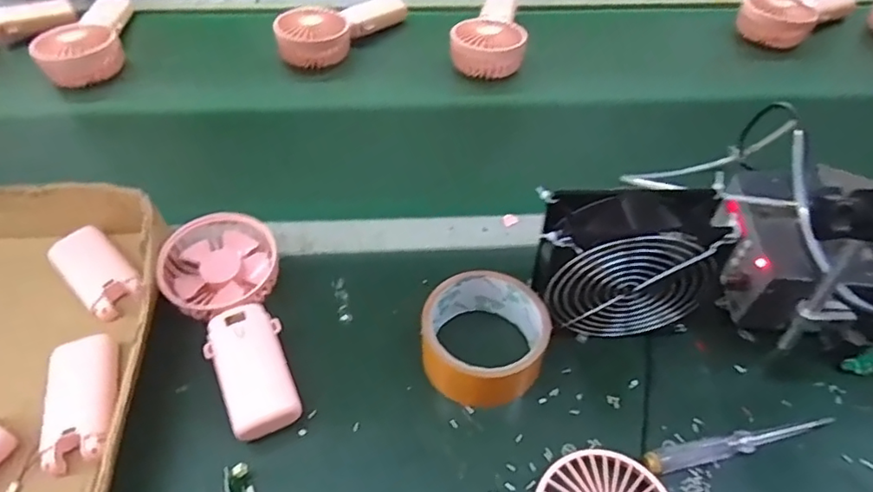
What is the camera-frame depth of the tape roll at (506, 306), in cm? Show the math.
Opposite edges: (486, 270), (486, 408)
True size parallel to the image plane ≈ 10.2 cm
Apparent size = 408 - 270 = 138 px
Focal length ≈ 560 px
Distance from the camera = focal length · true size / apparent size = 560 · 10.2 / 138 = 41.4 cm
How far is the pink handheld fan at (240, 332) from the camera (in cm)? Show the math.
Opposite edges: (194, 218), (295, 422)
True size parallel to the image plane ≈ 17.2 cm
Apparent size = √((295 - 194)² + (422 - 218)²) = 228 px
Distance from the camera = focal length · true size / apparent size = 560 · 17.2 / 228 = 42.2 cm
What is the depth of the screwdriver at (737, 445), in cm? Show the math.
Opposite edges: (644, 466), (834, 420)
True size parallel to the image plane ≈ 13.3 cm
Apparent size = √((834 - 644)² + (466 - 420)²) = 195 px
Distance from the camera = focal length · true size / apparent size = 560 · 13.3 / 195 = 38.2 cm
